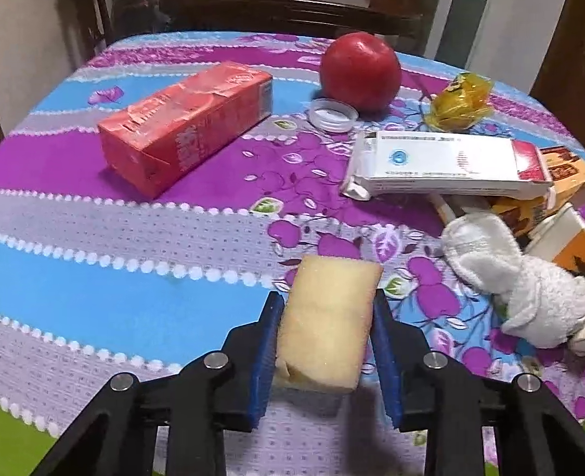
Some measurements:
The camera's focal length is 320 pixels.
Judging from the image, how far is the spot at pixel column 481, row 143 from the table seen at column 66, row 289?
approximately 26.1 cm
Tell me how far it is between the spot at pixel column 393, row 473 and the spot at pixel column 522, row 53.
approximately 229.9 cm
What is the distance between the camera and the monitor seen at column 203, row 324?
I can't find the monitor in this picture.
